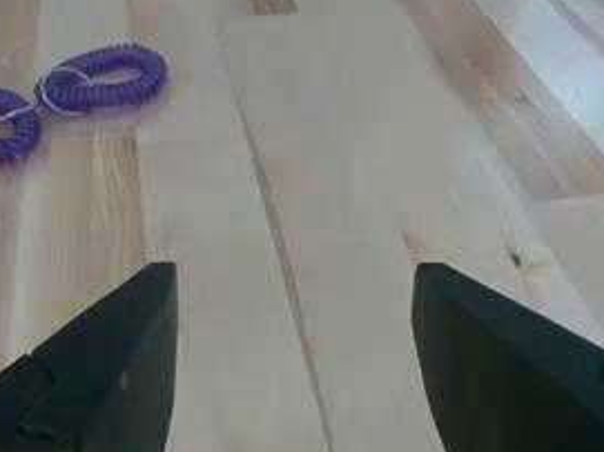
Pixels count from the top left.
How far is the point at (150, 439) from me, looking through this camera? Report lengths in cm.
Maybe 8.7 cm.
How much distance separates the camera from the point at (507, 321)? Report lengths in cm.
Somewhere near 8.8 cm.
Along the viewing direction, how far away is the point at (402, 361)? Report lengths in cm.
Somewhere near 22.5 cm.
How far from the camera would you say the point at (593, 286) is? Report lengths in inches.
Looks like 9.8 in.
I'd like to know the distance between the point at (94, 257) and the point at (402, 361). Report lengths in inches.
Around 4.3 in.
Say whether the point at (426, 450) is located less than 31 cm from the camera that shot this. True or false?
True.
